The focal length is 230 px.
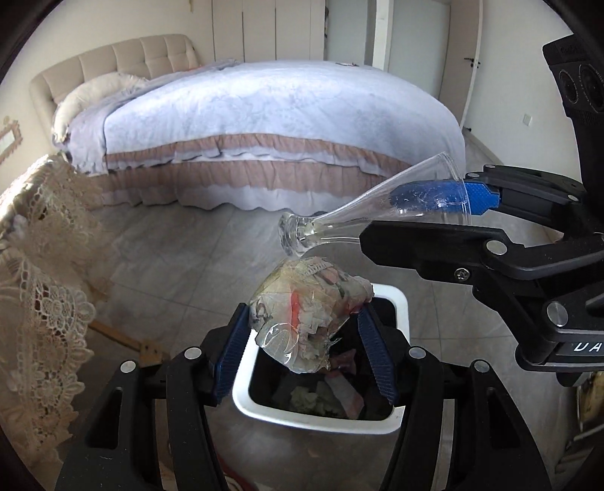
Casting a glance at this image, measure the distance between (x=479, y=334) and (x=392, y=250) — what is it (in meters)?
0.75

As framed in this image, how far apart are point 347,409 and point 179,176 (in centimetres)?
91.7

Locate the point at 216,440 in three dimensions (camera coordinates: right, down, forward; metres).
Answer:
(-0.199, 0.429, 0.375)

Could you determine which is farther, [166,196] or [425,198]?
[166,196]

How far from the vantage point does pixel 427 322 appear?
587 mm

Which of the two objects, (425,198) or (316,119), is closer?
(425,198)

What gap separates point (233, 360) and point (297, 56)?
10.816ft

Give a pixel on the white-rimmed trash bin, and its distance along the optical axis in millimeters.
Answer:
(317,420), 204 millimeters

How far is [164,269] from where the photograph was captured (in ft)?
2.28

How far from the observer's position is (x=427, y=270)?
0.219 feet

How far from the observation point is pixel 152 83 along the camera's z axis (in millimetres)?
948

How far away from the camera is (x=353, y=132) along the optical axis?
1.824 feet

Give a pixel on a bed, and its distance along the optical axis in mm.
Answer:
(264,125), 588 mm

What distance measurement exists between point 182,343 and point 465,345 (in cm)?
80.7

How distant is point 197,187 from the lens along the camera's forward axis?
0.81m

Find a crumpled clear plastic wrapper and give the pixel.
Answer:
[310, 313]

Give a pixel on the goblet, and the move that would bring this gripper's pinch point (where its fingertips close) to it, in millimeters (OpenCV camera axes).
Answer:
(362, 215), offset (28, -53, -24)

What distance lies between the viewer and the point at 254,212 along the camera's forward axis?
87.4cm

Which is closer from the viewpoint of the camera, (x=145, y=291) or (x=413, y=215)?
(x=413, y=215)

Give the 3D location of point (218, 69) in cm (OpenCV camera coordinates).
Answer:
(-67.2, -145.9, 132.2)

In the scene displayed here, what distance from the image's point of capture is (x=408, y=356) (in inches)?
2.81
